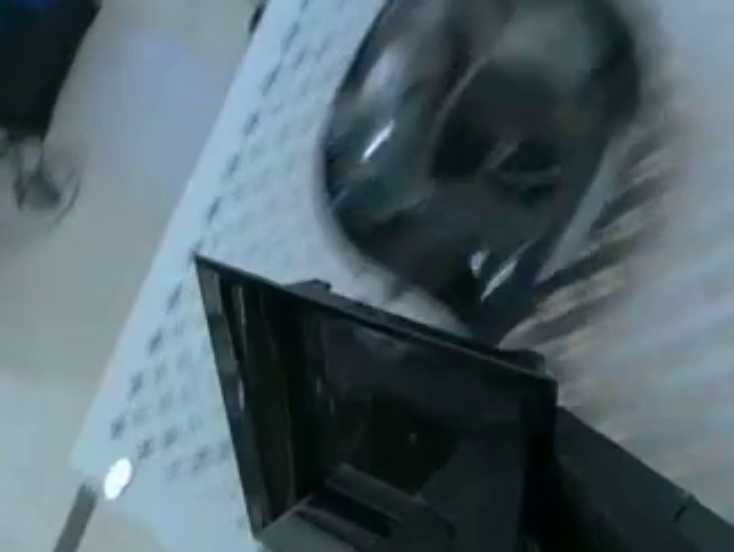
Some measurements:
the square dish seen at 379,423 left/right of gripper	left
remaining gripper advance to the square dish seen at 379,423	0.3 inches
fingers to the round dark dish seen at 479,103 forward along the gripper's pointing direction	3.4 inches
